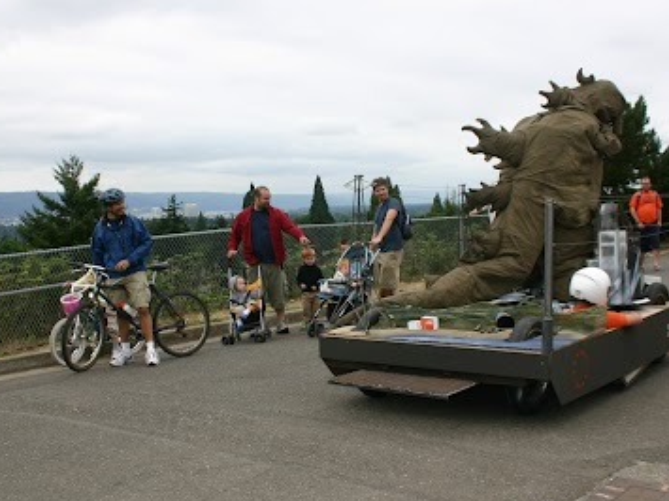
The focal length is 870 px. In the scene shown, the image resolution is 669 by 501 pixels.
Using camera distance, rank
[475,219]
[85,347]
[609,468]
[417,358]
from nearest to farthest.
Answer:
[609,468] → [417,358] → [85,347] → [475,219]

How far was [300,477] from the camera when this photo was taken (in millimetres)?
5123

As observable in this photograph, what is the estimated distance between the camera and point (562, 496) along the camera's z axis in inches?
184

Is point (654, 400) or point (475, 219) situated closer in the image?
point (654, 400)

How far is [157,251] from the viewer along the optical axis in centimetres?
1170

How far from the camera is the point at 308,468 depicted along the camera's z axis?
17.4ft

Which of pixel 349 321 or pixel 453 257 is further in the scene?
pixel 453 257

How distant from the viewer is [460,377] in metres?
6.29

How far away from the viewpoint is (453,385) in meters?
6.13

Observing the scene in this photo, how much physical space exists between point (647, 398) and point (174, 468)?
379cm

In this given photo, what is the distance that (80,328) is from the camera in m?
9.00

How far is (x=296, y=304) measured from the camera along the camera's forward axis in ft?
44.0

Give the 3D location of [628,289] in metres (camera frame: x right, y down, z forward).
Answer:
(2.60, 0.34, 7.67)

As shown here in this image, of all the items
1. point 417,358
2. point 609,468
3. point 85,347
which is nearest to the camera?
point 609,468

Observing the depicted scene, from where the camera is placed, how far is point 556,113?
8.97 metres

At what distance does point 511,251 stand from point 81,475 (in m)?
4.83

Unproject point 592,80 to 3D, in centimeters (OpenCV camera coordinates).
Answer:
(281, -185, 939)

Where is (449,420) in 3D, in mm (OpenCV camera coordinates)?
(836, 1238, 6333)

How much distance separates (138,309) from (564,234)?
14.8 ft

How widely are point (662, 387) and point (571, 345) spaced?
166 centimetres

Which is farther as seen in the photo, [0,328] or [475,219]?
[475,219]

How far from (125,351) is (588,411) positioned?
496 centimetres

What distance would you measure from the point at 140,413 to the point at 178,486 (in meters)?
2.00
